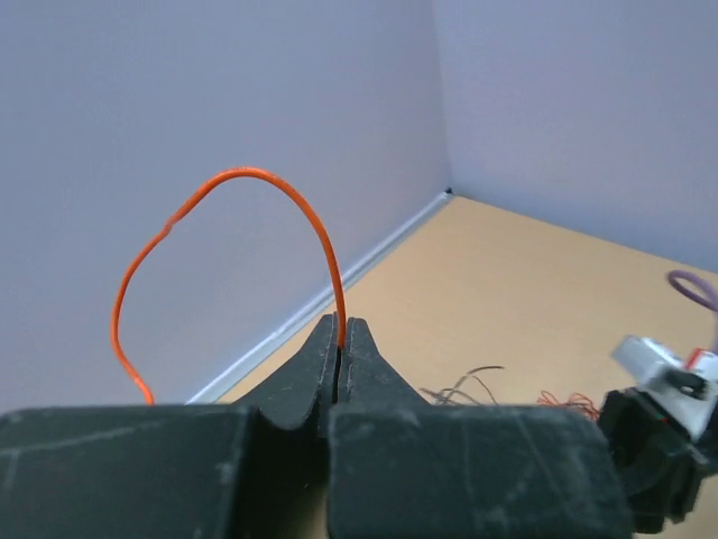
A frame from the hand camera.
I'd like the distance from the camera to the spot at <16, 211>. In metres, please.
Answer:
~0.490 m
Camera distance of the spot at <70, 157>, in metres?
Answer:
~0.504 m
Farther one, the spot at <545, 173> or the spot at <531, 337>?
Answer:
the spot at <545, 173>
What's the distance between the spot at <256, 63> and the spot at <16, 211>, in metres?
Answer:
~0.355 m
